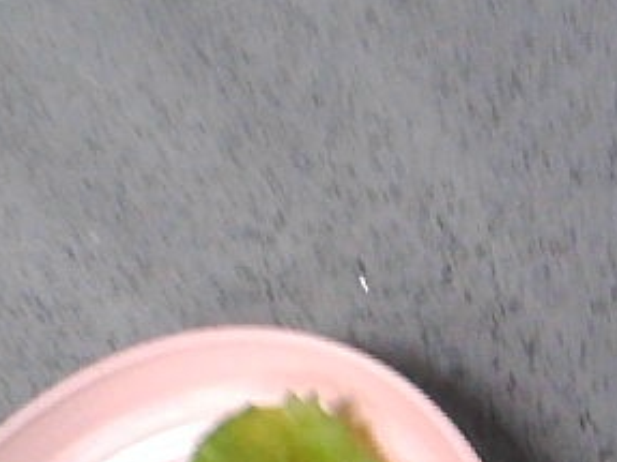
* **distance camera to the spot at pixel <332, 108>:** 0.359 m
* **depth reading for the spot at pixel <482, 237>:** 0.289 m
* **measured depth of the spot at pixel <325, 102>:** 0.363 m
